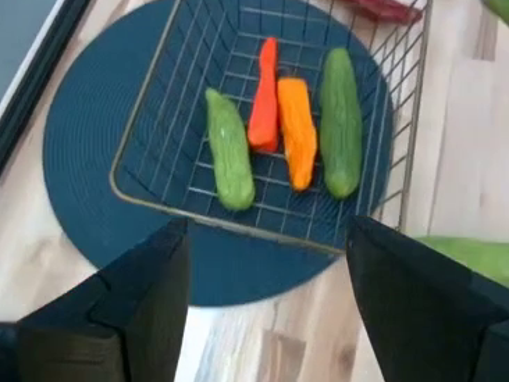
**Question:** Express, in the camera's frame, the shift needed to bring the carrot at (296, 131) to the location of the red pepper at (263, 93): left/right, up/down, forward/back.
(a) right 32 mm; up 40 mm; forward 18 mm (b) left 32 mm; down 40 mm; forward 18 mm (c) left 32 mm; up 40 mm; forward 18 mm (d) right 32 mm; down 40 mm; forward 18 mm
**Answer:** c

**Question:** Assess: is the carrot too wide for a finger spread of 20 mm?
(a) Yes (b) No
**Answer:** a

